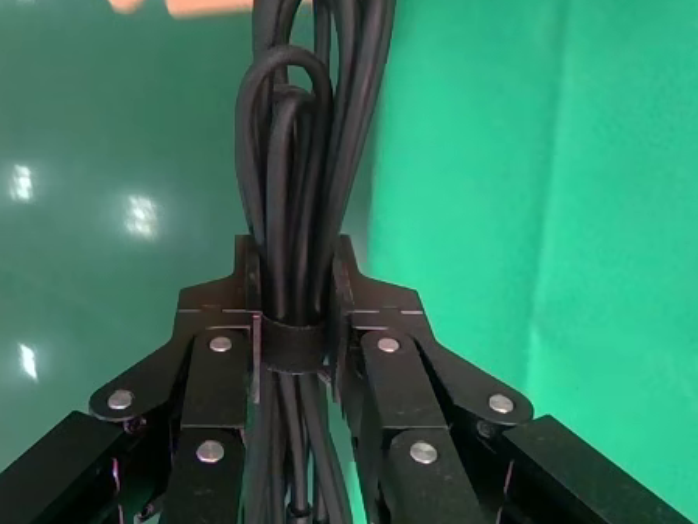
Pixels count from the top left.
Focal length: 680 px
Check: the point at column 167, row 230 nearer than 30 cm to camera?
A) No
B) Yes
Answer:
A
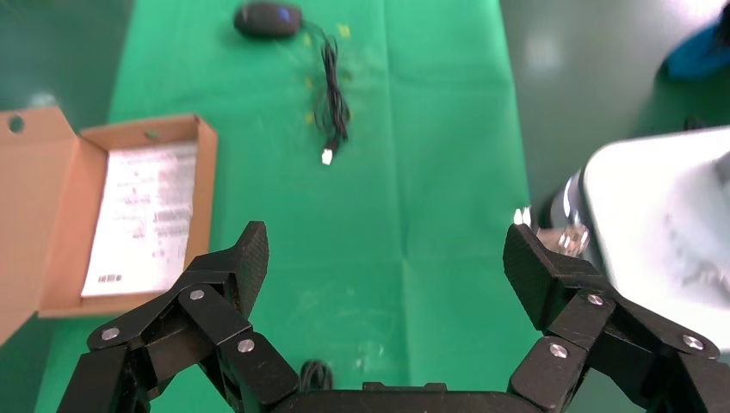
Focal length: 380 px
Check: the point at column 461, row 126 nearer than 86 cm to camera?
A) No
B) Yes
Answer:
B
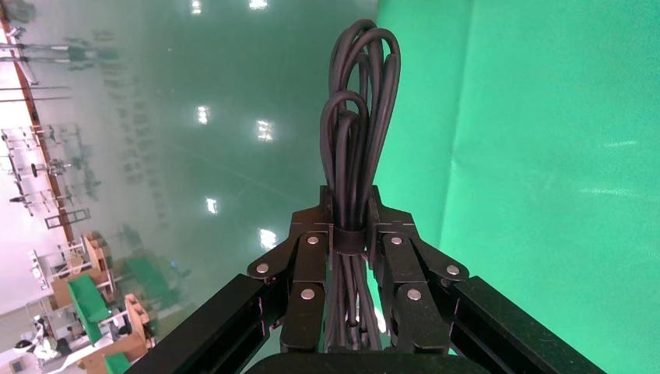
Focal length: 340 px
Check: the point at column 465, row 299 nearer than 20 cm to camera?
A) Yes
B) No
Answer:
A
